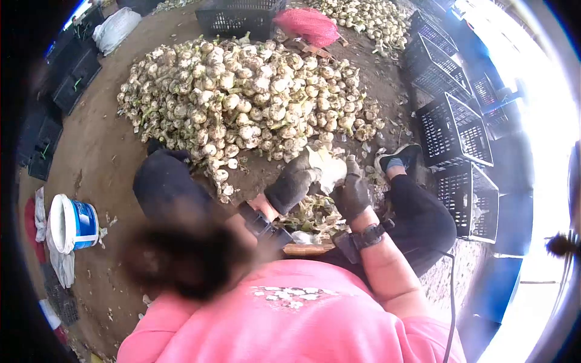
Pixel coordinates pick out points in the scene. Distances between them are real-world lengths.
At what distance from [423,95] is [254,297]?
1185mm

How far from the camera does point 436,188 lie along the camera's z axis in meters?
0.69

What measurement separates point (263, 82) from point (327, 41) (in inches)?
13.62

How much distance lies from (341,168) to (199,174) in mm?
524

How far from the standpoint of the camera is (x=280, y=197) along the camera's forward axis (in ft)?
1.04

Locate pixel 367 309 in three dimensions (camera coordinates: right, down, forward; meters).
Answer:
(0.079, 0.141, 0.171)

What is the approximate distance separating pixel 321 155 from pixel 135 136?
85.3cm

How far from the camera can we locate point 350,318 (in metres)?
0.16

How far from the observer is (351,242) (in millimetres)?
336

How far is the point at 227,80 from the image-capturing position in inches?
19.24

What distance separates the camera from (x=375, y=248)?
316mm

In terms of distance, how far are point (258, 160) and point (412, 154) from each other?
25.50 inches

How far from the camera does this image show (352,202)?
1.105ft

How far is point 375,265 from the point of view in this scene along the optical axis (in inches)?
12.37

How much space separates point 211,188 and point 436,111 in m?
1.01

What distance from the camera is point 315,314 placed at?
6.45 inches

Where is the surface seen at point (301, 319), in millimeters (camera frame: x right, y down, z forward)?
(2, 135, 156)

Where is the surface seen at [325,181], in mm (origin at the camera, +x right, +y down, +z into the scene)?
(50, -12, 346)
